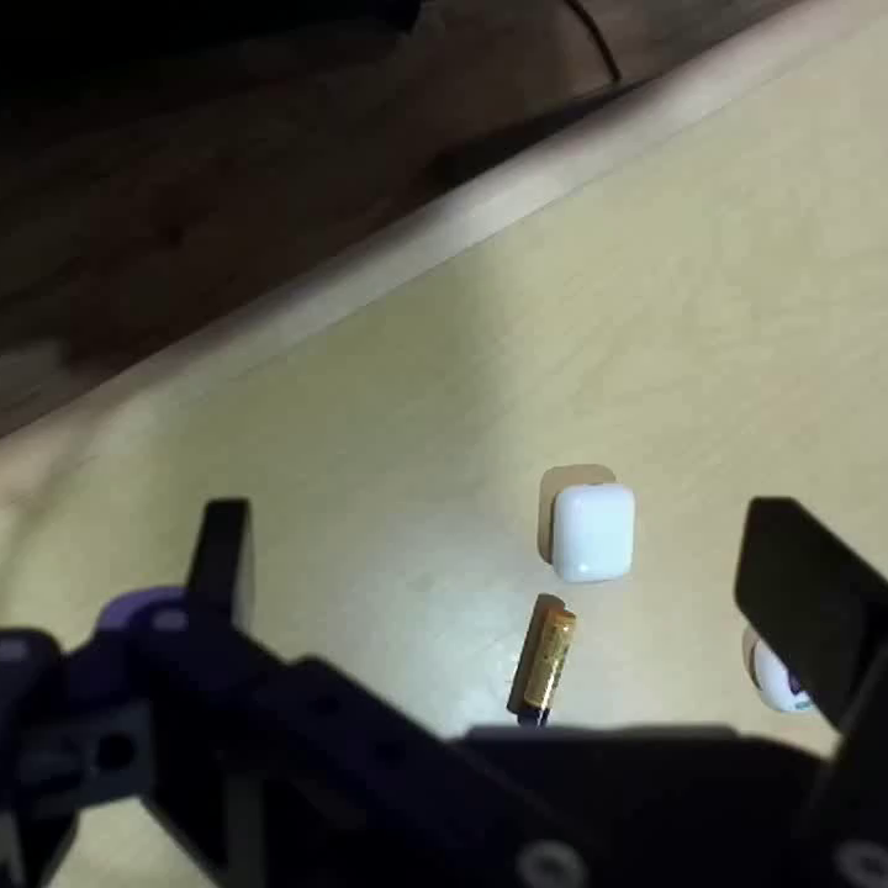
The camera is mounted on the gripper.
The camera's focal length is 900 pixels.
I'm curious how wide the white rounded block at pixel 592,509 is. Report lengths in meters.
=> 0.04
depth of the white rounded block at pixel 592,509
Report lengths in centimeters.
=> 48
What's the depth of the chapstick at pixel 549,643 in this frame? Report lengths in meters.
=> 0.50
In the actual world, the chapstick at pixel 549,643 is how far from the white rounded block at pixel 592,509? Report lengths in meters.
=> 0.08
